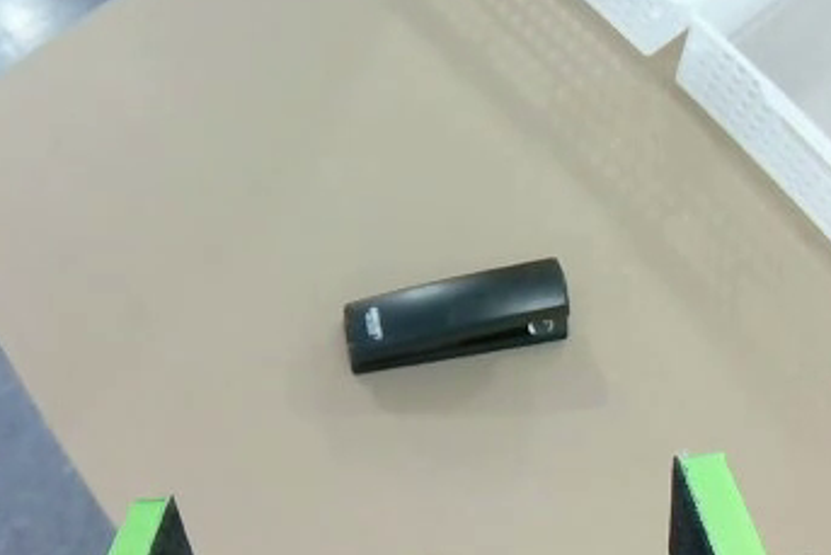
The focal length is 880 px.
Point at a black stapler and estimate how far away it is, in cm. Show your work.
Pixel: (495, 309)
Opposite edges: (348, 334), (567, 296)
Apparent size = √((567 − 348)² + (334 − 296)²) = 222 px
Actual size ≈ 11.2 cm
Depth = focal length × actual size / apparent size = 880 × 11.2 / 222 = 44.4 cm
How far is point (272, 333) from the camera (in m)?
0.480
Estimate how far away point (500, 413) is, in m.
0.460
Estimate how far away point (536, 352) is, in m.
0.471
